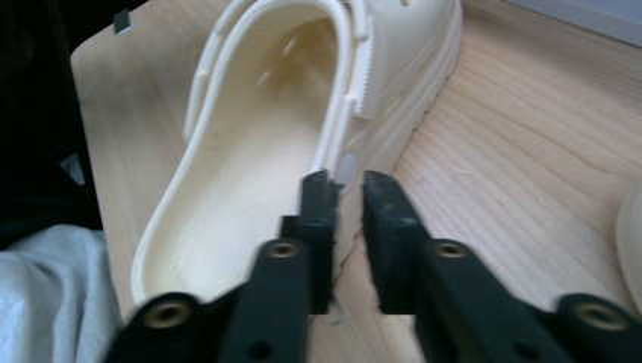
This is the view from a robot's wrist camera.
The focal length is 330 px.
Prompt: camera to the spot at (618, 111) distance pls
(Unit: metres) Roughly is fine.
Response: 0.17 metres

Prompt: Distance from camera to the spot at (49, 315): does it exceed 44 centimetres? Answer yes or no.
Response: No

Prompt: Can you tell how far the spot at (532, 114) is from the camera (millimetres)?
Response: 185 millimetres

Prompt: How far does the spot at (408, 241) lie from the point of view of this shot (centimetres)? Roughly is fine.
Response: 7 centimetres

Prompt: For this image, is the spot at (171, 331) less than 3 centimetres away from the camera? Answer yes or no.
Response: No

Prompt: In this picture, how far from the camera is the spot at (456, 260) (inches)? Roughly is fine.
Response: 3 inches

